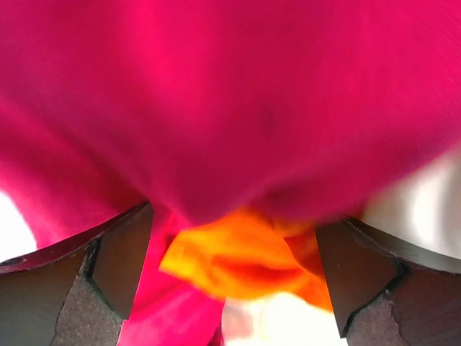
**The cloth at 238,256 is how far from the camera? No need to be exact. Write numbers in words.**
Seventeen centimetres.

